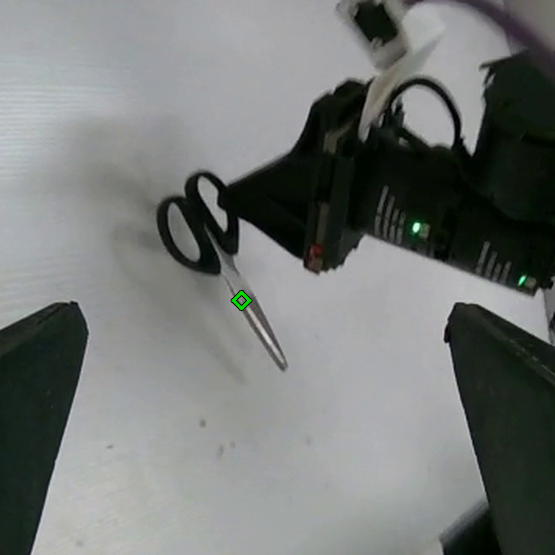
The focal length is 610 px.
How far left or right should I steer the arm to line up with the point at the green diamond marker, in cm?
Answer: left by 2.8
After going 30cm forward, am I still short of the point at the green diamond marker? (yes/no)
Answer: no
